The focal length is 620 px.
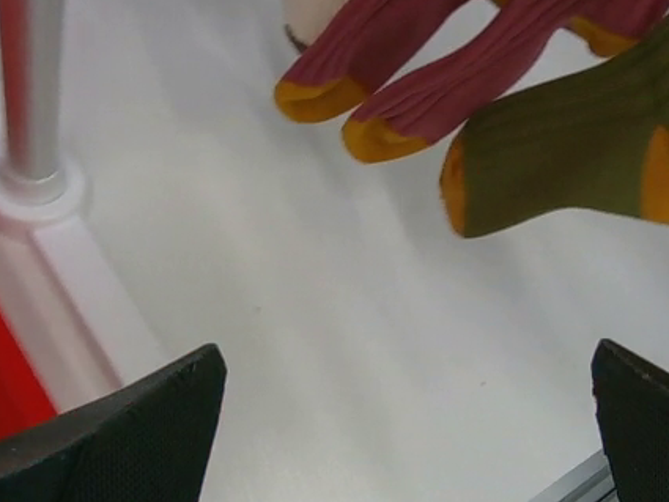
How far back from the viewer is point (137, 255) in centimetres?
40.6

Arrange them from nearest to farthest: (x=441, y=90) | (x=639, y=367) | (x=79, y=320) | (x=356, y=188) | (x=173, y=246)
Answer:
(x=639, y=367) < (x=441, y=90) < (x=79, y=320) < (x=173, y=246) < (x=356, y=188)

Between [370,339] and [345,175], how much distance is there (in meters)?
0.130

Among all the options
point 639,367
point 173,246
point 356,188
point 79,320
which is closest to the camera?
point 639,367

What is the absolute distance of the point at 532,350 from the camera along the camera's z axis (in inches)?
19.18

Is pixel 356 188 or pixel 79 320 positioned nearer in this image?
pixel 79 320

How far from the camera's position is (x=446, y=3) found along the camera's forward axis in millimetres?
315

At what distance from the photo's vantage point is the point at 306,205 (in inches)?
18.16

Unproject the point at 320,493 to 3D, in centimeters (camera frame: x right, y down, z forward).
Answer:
(-0.9, 15.4, 38.8)

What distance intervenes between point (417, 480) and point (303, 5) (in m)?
0.317

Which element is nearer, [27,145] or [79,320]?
[27,145]

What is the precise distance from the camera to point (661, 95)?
0.843ft

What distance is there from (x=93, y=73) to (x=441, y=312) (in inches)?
11.65

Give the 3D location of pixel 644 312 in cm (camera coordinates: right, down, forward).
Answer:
(29.2, 5.8, 55.0)

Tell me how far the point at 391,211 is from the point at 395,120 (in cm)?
14.2

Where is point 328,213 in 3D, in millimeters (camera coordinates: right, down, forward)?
(-4, -28, 466)

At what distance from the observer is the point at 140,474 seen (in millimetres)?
106

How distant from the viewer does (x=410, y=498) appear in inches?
15.98

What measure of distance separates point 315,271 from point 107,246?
135 millimetres

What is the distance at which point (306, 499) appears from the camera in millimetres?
383

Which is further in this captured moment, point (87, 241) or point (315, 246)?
point (315, 246)

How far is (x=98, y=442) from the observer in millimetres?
94

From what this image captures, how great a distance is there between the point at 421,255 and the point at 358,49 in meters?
0.190
